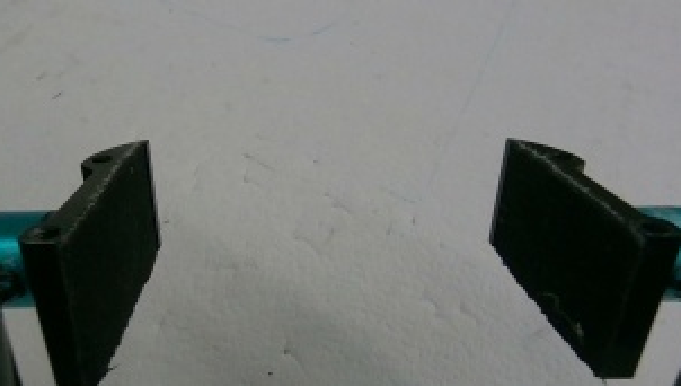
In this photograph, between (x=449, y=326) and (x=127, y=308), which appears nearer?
(x=127, y=308)

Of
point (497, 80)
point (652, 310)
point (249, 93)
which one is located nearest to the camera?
point (652, 310)

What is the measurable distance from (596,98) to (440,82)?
0.220 feet

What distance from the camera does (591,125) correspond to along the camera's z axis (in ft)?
0.698

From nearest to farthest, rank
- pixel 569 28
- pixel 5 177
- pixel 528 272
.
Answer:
1. pixel 528 272
2. pixel 5 177
3. pixel 569 28

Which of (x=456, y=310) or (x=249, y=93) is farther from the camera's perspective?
(x=249, y=93)

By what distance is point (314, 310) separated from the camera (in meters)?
0.148

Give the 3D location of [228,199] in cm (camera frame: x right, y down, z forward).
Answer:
(-3.9, 0.2, 16.7)

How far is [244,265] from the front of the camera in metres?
0.153

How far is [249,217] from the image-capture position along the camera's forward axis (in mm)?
164

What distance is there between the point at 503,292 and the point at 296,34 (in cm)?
14.3

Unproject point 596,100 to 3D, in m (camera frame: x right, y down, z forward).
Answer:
(0.109, -0.040, 0.223)

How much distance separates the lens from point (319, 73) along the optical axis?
21.3cm

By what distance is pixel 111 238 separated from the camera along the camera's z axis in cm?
8.3

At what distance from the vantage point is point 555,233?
0.312 ft

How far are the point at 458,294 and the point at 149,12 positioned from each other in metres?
0.186

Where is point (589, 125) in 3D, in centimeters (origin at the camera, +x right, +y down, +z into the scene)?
(10.1, -2.8, 21.3)

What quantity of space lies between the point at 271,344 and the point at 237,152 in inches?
2.92

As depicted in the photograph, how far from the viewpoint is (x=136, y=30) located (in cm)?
21.6

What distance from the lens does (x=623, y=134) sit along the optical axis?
21.2 cm

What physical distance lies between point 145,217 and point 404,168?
0.354 feet

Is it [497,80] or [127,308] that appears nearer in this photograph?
[127,308]

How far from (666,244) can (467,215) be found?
0.101 metres
